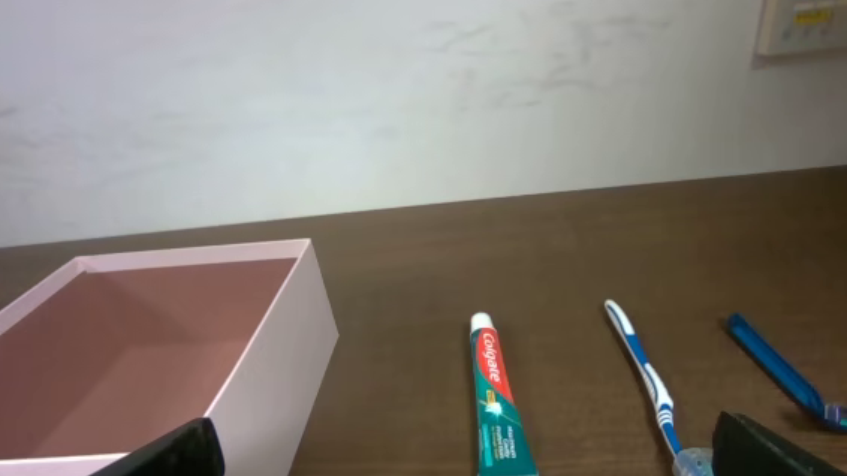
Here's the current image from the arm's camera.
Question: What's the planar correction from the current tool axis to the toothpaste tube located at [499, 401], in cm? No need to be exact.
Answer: right: 3 cm and down: 13 cm

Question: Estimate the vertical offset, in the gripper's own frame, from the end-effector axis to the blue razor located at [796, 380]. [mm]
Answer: down: 120 mm

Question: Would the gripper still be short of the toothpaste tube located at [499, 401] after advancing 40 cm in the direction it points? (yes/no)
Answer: no

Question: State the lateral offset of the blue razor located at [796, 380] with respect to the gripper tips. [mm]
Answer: right: 215 mm

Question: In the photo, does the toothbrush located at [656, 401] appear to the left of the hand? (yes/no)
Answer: no

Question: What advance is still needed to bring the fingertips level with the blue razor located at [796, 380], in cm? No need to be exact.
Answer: 18 cm

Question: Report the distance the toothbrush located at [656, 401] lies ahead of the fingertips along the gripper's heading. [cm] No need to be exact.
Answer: 16 cm

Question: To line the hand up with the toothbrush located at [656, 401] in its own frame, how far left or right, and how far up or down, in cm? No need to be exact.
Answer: right: 12 cm and down: 13 cm

